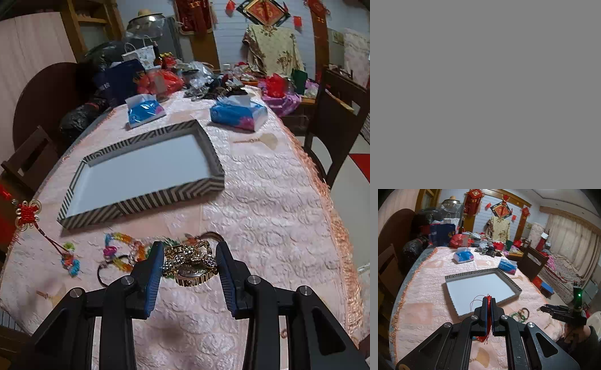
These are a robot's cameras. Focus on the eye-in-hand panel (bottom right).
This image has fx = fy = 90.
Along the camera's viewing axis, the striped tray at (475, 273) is 0.5 m out.
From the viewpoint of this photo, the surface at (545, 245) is 2.8 m away.
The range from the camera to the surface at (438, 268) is 0.5 m.
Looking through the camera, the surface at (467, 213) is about 2.0 m away.
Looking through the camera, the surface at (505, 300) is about 0.4 m away.
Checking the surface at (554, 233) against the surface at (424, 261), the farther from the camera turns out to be the surface at (554, 233).
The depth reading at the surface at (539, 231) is 2.8 m.
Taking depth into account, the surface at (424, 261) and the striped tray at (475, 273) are 0.4 m apart.
